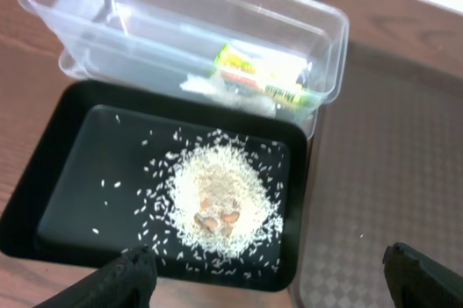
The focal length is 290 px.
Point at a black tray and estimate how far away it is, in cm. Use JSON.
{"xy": [109, 117], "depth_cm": 33.6}
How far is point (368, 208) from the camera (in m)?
0.36
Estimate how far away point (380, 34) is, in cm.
48.8
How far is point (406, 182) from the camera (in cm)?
38.9
